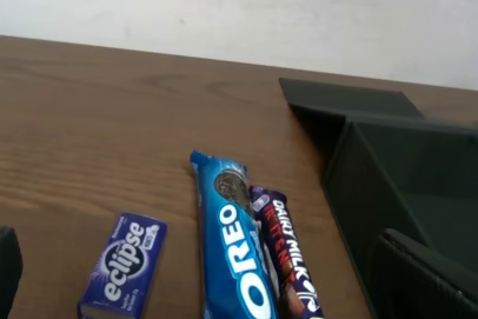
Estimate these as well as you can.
[request] After going 4 centimeters forward, am I still short of the blue packet near [240, 303]?
[reply] Yes
[request] Lateral shift needed to align the end effector with the blue packet near [240, 303]?
[reply] Right by 2.9 centimeters
